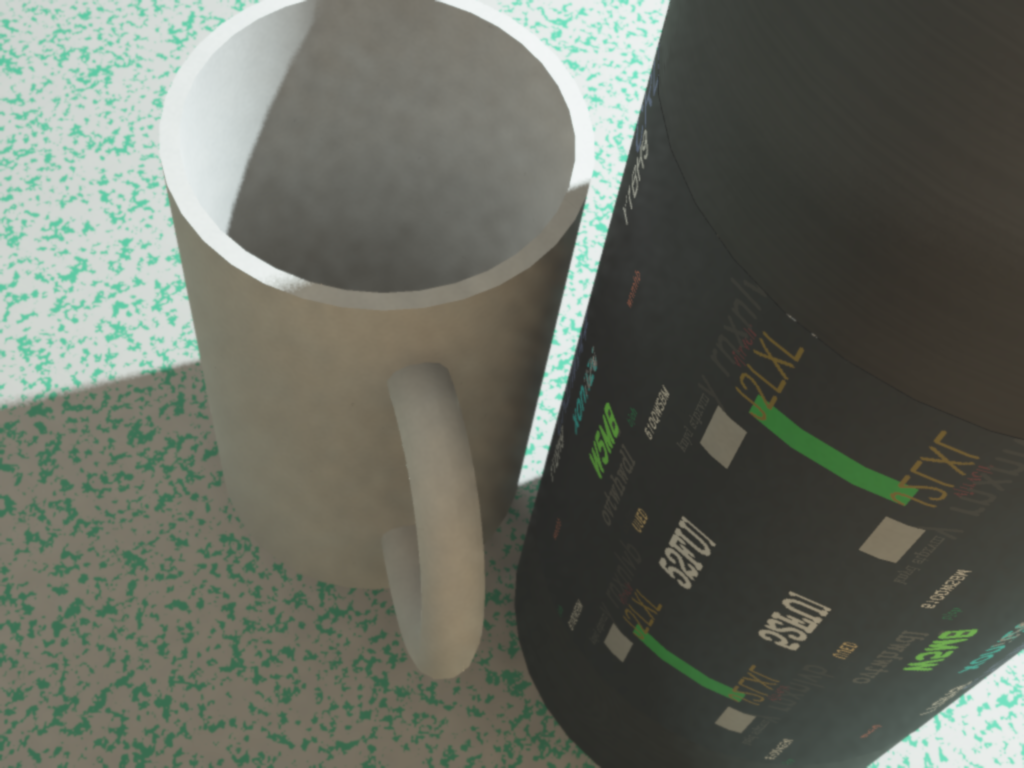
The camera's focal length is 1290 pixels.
- How much distance separates the camera from pixel column 176, row 174?
a. 0.191 m b. 0.104 m
- a. 0.191 m
- How much distance separates the camera from the mug @ column 377, row 204?
a. 0.069 m b. 0.169 m c. 0.108 m d. 0.264 m
- d. 0.264 m
- How much distance separates the camera from pixel column 221, row 237?
a. 0.292 m b. 0.076 m c. 0.119 m d. 0.186 m
- d. 0.186 m
- How much distance separates the camera from pixel column 321, row 97?
a. 0.103 m b. 0.155 m c. 0.068 m d. 0.234 m
- d. 0.234 m
- How much distance separates the camera from pixel column 159, row 752?
a. 0.478 m b. 0.252 m c. 0.132 m
- b. 0.252 m
- How much distance separates the camera from pixel column 673, row 674?
a. 0.050 m b. 0.080 m c. 0.205 m d. 0.128 m
- c. 0.205 m
- Roughly how far is pixel column 176, row 174 from the mug @ column 377, row 204 in the actual scene?
a. 0.127 m b. 0.076 m
- b. 0.076 m
- Pixel column 287, row 550 is it farther from camera than pixel column 538, row 351?
a. No b. Yes
- b. Yes
